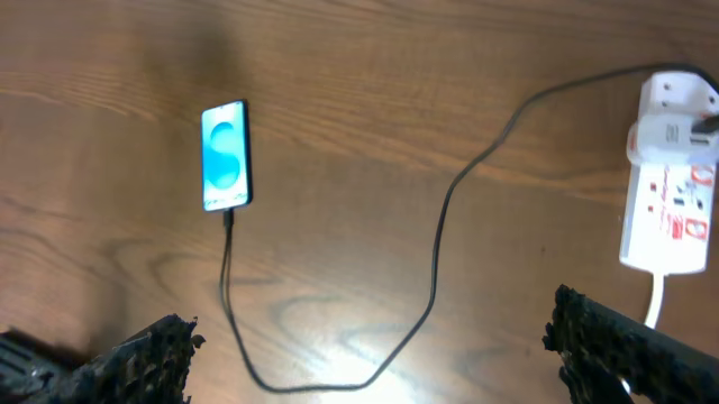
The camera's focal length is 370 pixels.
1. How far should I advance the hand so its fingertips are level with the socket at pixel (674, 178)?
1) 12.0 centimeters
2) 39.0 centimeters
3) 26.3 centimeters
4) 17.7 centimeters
3) 26.3 centimeters
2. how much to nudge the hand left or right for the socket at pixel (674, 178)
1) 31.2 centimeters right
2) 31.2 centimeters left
1) 31.2 centimeters right
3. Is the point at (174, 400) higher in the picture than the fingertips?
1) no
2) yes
1) no
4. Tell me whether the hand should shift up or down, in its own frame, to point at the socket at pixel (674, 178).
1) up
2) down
2) down
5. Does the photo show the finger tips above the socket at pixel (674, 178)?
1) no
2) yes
1) no
